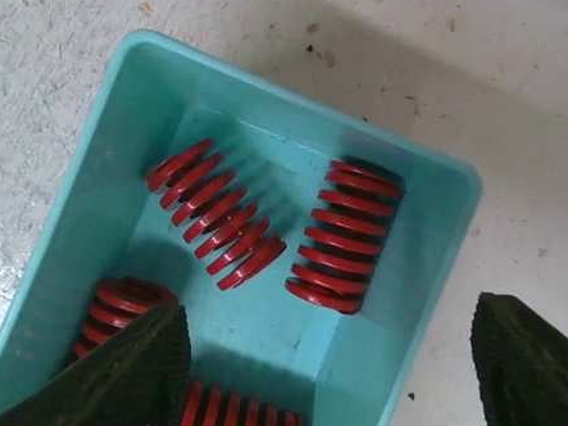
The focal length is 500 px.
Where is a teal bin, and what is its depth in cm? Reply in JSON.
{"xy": [328, 366], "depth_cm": 19.5}
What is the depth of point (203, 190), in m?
0.172
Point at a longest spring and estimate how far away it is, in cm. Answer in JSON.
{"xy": [223, 425], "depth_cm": 17.9}
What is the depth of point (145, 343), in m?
0.075
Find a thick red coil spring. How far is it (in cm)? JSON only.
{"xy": [351, 231], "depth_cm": 18.0}
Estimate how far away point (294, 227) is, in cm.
20.2
